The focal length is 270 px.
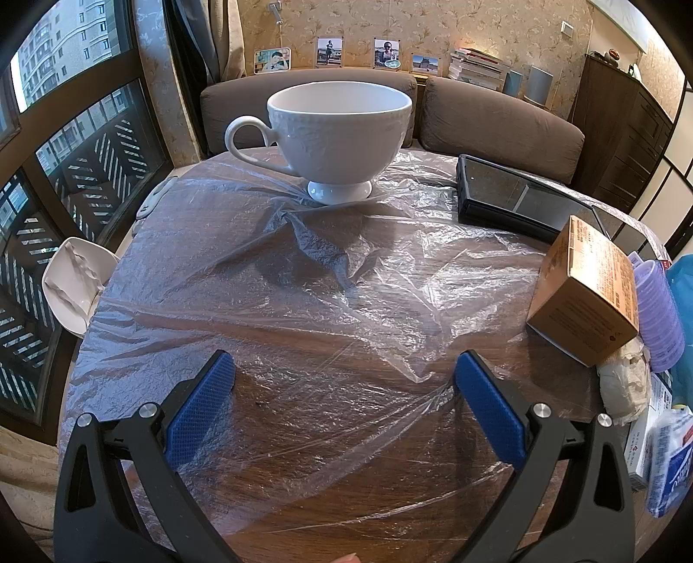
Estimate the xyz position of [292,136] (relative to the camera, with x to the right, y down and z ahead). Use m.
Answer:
(-0.026, -0.075, 0.121)

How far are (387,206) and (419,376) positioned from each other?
110 millimetres

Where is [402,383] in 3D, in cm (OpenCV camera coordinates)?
(2.5, 4.3, 10.6)

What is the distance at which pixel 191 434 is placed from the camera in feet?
0.211

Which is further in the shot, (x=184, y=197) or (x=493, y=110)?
(x=493, y=110)

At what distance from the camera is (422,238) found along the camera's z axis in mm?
153

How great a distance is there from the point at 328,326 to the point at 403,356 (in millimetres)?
37

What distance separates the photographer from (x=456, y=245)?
0.496ft

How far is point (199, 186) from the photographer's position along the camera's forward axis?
0.632ft

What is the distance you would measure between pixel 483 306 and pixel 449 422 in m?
0.064

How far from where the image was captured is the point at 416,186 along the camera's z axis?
0.185 metres

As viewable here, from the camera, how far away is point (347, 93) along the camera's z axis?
5.94 inches

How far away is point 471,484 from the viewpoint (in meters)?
0.078

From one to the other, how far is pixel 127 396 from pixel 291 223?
0.141 metres

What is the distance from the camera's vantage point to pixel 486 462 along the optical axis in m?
0.083

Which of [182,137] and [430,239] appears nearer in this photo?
[430,239]

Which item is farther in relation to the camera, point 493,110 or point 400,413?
point 493,110

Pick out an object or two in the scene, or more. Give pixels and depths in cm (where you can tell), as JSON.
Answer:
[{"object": "crumpled grey-white wad", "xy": [624, 386]}, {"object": "brown carton", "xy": [585, 299]}, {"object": "white cup", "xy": [338, 134], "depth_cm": 11.5}, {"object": "table", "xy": [303, 498], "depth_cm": 7.8}, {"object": "lilac ribbed cup", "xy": [658, 316]}]
